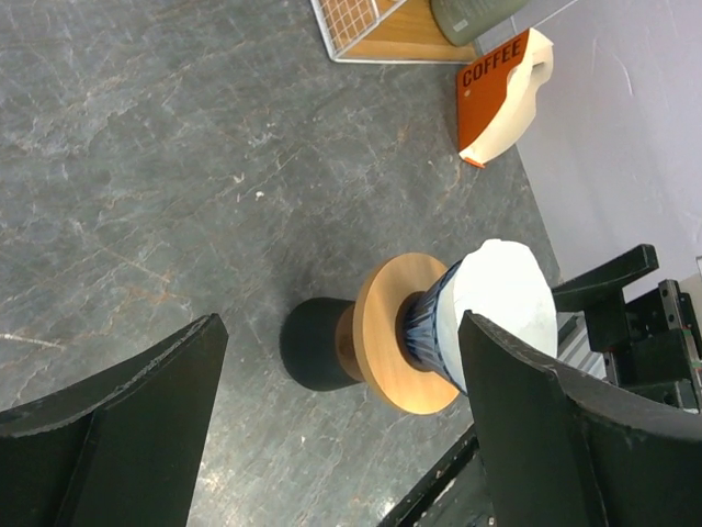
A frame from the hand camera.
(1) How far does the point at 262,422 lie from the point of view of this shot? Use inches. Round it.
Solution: ~16 inches
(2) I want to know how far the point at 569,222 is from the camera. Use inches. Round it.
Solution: ~32 inches
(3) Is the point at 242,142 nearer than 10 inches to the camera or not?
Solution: Nope
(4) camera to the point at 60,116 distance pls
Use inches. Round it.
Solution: ~14 inches
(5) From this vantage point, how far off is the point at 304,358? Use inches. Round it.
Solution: ~17 inches
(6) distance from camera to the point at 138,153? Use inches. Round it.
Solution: ~15 inches
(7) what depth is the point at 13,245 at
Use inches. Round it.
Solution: ~13 inches
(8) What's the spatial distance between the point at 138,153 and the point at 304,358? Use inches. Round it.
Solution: ~9 inches
